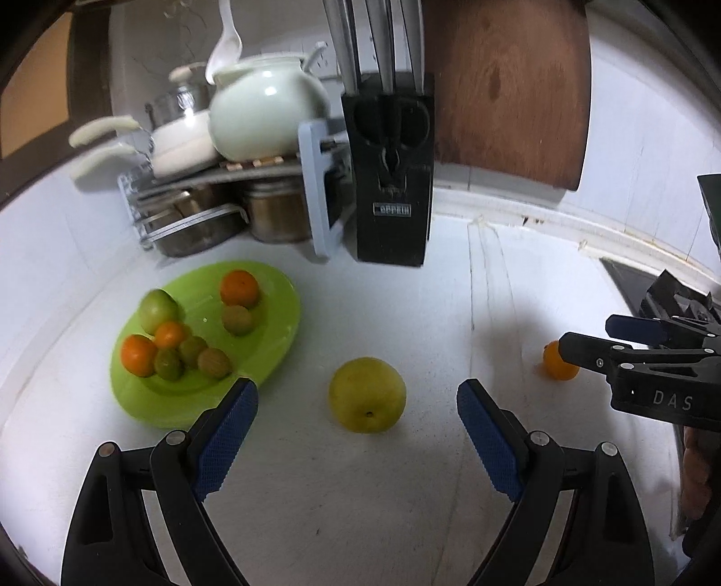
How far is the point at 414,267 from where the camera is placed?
0.32 metres

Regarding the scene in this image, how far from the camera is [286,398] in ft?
0.66

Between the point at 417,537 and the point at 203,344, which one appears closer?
the point at 417,537

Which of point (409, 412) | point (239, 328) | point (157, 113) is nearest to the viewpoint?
point (409, 412)

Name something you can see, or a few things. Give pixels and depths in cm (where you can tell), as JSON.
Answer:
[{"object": "black knife block", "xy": [392, 180], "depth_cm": 27.0}, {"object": "wooden board", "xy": [509, 86]}, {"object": "lime-green plate", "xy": [280, 325], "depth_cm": 24.0}, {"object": "orange", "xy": [559, 363]}, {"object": "large yellow-green fruit", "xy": [367, 396], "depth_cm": 15.6}, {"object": "dish rack", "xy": [317, 191], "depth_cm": 27.0}]

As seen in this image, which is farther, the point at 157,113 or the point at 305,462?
the point at 157,113

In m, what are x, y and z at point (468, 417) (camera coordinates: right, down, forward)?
(0.044, 0.044, 0.096)

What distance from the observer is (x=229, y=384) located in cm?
19.6

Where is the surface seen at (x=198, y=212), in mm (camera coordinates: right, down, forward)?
(-240, -139, 351)

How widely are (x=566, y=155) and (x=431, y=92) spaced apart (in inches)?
10.79

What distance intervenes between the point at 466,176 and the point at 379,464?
1.427 ft

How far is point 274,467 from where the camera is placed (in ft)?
0.52

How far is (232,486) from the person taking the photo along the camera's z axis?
0.475 ft

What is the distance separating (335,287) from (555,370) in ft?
0.77

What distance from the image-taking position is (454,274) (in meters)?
0.31

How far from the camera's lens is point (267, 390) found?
0.21m

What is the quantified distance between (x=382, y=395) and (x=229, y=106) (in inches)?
12.54

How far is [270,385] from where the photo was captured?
0.21 metres
